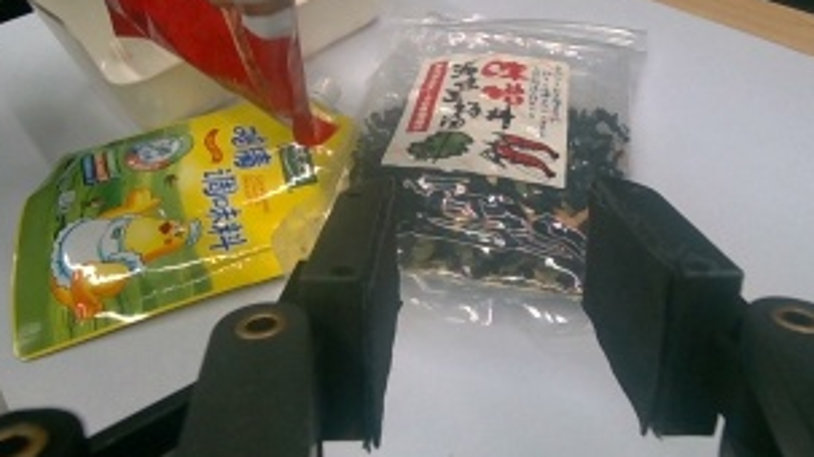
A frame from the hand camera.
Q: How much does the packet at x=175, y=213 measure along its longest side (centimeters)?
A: 18.7 centimetres.
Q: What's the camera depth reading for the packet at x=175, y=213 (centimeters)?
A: 32.3 centimetres.
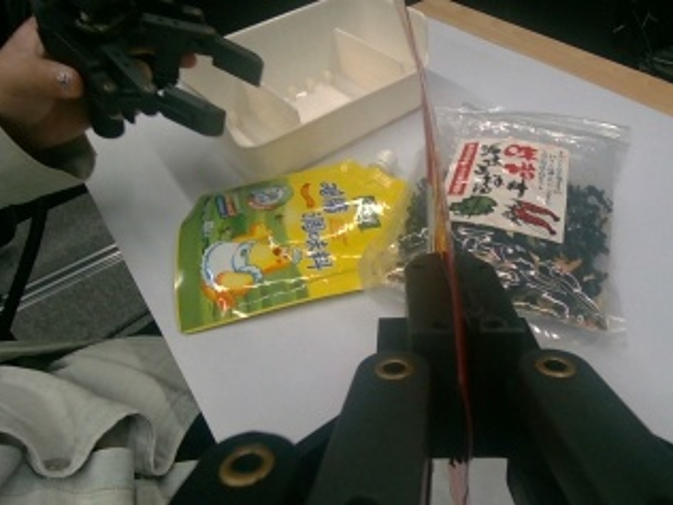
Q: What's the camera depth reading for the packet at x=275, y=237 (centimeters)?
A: 37.1 centimetres.
